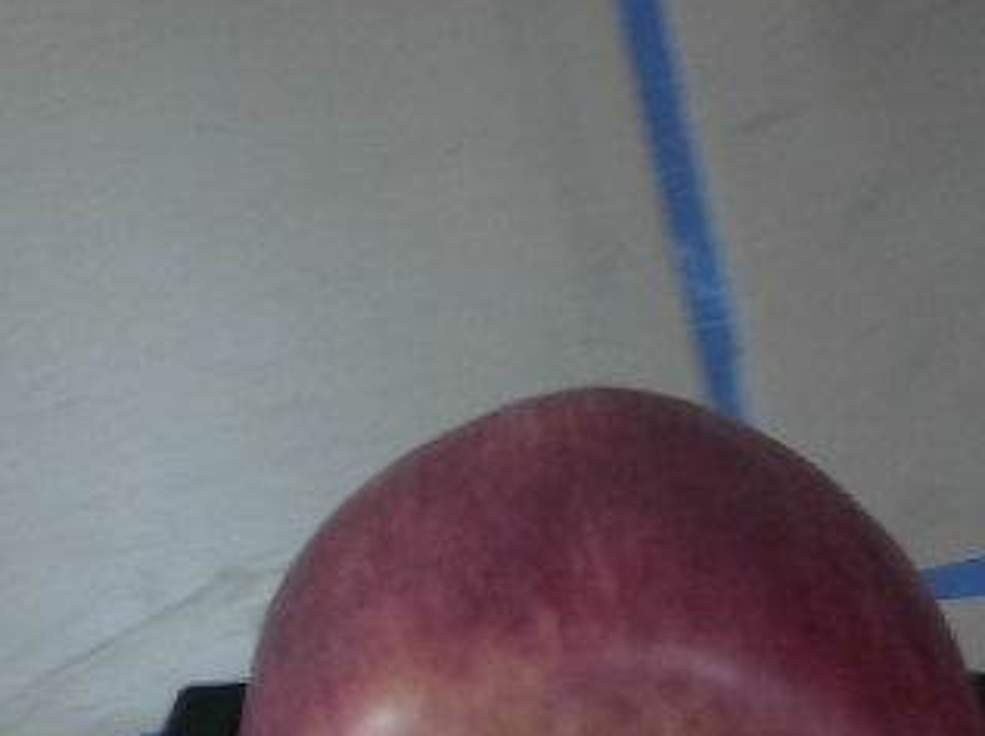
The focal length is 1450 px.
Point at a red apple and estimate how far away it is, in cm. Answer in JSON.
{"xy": [607, 690], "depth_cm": 12.4}
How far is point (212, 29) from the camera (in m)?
0.316
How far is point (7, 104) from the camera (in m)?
0.323
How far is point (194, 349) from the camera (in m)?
0.336
